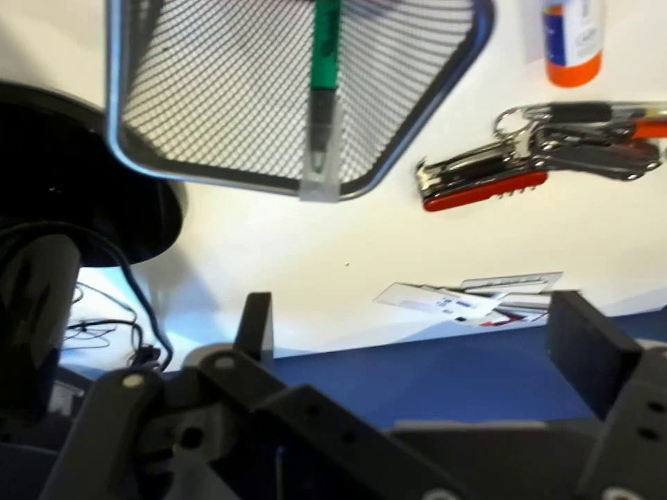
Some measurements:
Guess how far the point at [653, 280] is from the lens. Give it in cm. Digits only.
59.1

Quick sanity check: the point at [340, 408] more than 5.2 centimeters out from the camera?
yes

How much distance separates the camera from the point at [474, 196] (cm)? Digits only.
38.0

